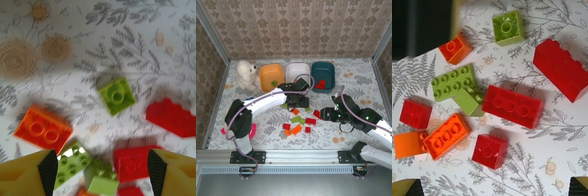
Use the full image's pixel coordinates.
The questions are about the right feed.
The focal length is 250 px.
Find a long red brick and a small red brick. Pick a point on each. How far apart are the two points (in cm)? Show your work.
Long red brick: pixel (563, 69), depth ≈ 24.4 cm
Small red brick: pixel (490, 151), depth ≈ 27.9 cm
Gap in the image plane ≈ 11.3 cm
Depth gap = 27.9 - 24.4 = 3.5 cm
Total distance = √(gap in the image plane² + depth gap²) = √(11.3² + 3.5²) = 11.8 cm
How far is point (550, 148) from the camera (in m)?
0.273
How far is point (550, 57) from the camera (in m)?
0.251
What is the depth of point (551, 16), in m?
0.286
